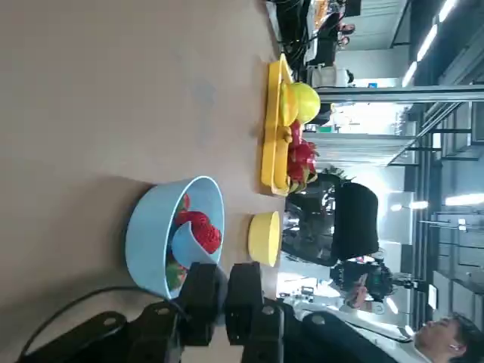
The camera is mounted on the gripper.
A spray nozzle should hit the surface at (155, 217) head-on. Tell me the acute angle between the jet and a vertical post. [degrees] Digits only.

79

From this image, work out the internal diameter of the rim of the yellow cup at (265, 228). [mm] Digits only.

112

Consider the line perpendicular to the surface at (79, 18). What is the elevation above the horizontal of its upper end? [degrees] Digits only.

90

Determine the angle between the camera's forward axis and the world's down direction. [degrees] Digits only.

73

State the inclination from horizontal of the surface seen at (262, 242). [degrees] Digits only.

75

